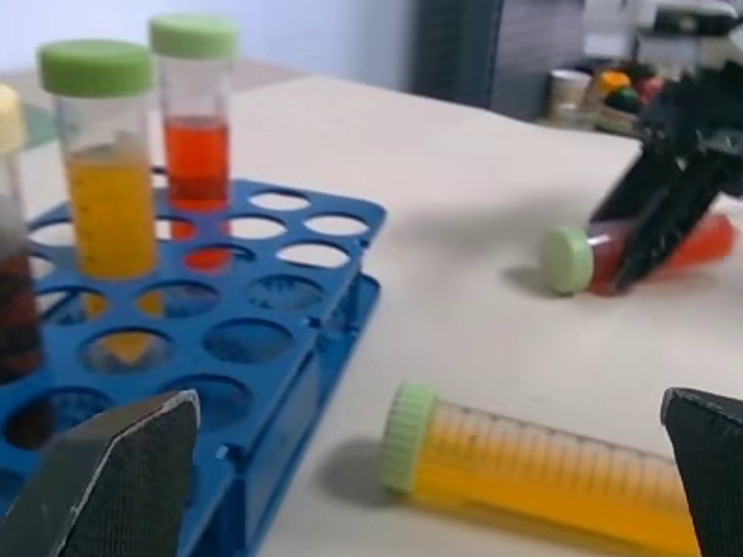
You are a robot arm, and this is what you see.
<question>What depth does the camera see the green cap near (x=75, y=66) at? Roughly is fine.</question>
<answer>22 cm</answer>
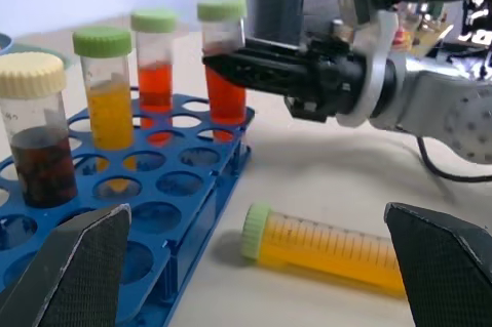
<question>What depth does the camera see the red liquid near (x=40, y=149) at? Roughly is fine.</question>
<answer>20 cm</answer>
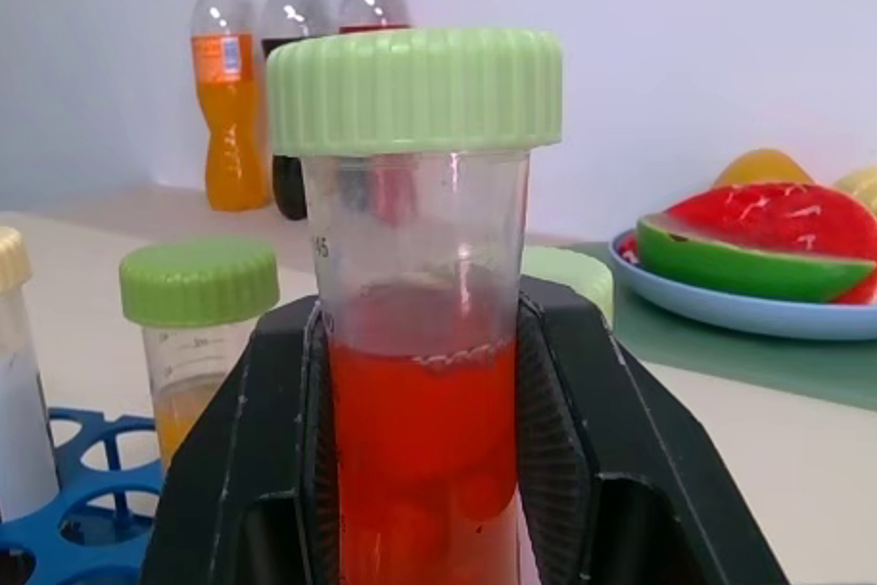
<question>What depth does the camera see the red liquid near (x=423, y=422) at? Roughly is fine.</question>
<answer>8 cm</answer>
